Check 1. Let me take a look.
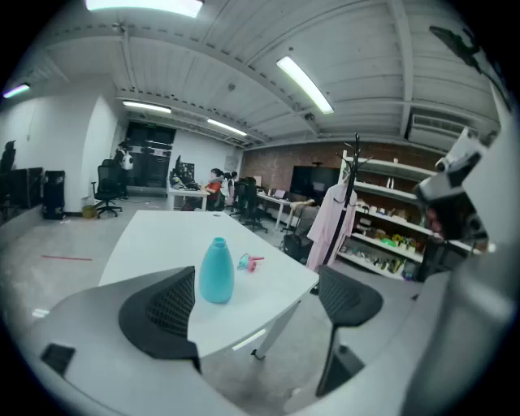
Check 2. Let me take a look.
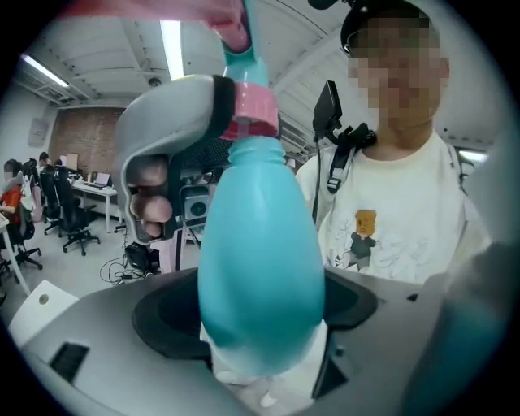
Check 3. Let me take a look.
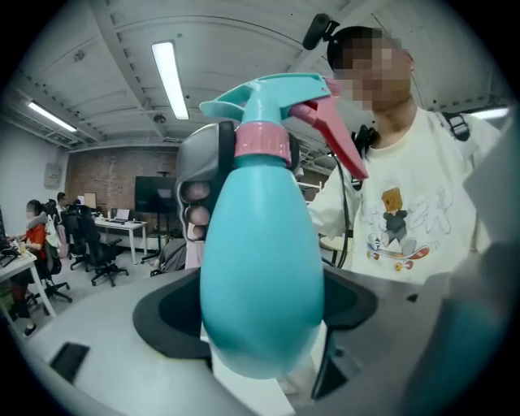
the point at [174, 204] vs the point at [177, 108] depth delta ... 100 cm
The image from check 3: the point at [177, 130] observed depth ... 230 cm
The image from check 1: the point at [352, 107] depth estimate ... 163 cm
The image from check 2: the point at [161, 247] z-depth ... 94 cm
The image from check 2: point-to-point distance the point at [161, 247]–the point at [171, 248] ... 18 cm
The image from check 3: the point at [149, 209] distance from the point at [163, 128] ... 185 cm
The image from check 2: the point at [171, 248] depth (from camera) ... 110 cm
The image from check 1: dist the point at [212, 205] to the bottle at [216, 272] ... 232 cm
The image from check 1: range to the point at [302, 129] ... 318 cm
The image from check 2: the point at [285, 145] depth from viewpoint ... 282 cm
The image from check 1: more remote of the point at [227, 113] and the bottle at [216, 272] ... The point at [227, 113]
